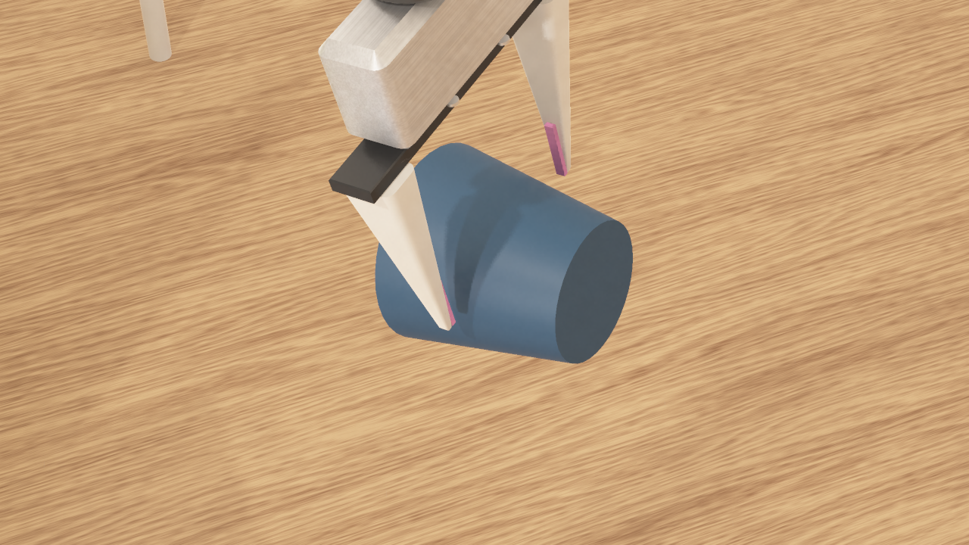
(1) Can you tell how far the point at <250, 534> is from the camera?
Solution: Approximately 165 cm.
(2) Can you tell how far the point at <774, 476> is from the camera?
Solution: Approximately 171 cm.
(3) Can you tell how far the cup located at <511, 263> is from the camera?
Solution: Approximately 63 cm.
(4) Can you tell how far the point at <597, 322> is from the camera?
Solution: Approximately 66 cm.
